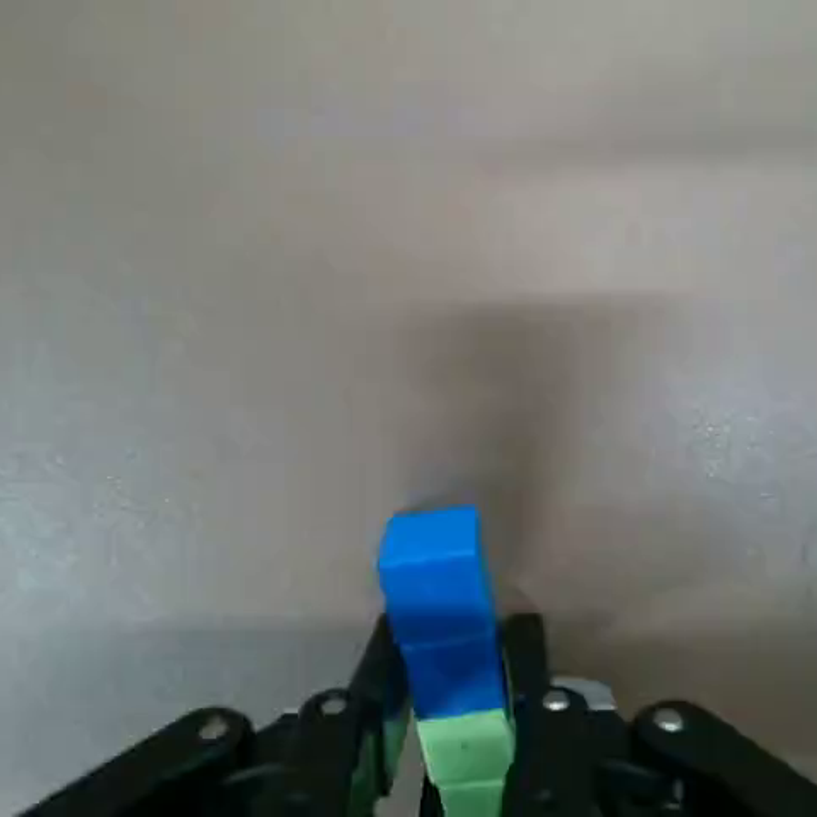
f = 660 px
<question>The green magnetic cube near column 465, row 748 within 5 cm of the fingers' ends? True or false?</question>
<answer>True.</answer>
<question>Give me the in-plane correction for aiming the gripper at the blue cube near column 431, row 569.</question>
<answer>Left 0.5 cm and up 2.9 cm.</answer>
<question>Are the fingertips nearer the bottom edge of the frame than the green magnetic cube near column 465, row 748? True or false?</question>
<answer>False.</answer>
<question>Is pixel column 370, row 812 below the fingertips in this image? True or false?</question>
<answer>True.</answer>
